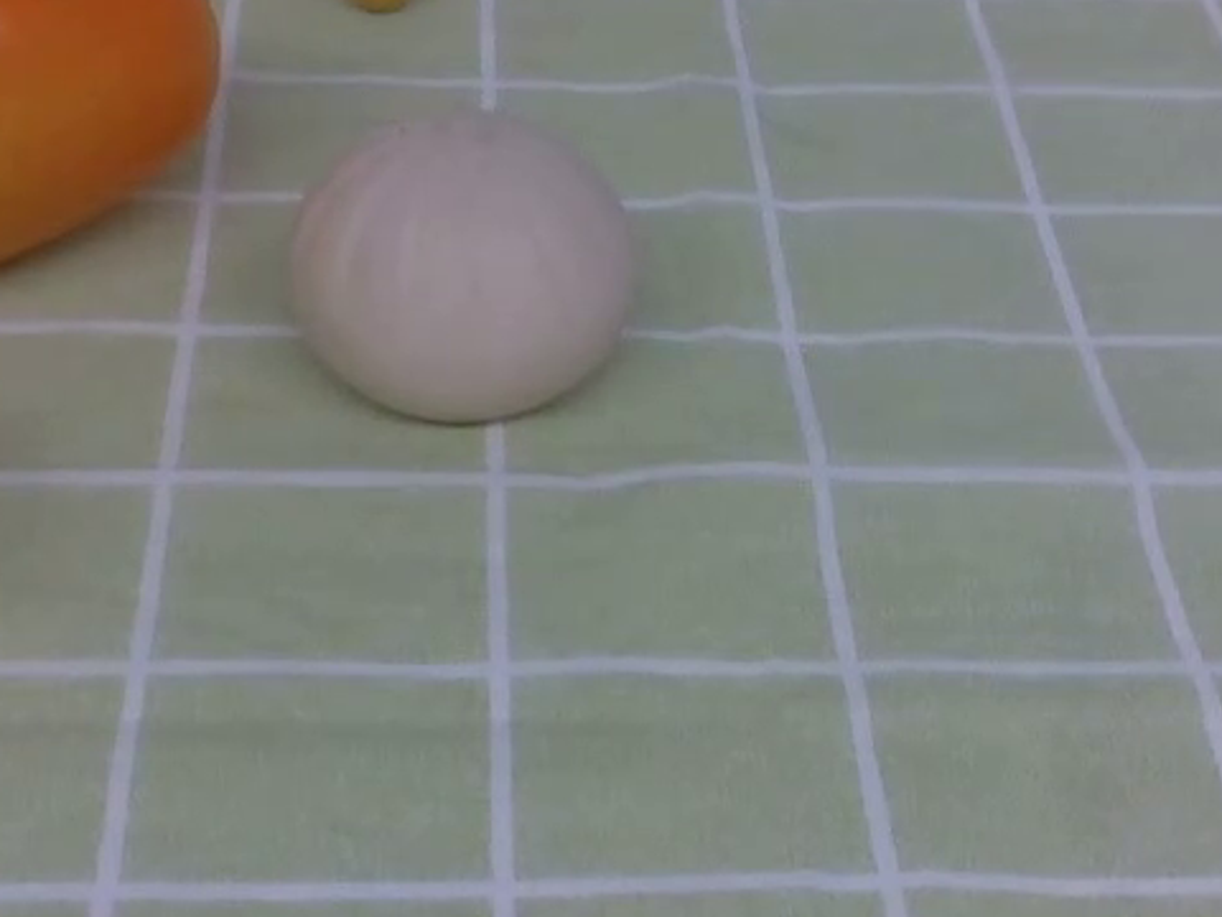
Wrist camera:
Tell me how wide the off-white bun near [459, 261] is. 5 cm
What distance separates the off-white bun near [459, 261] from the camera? 32 cm
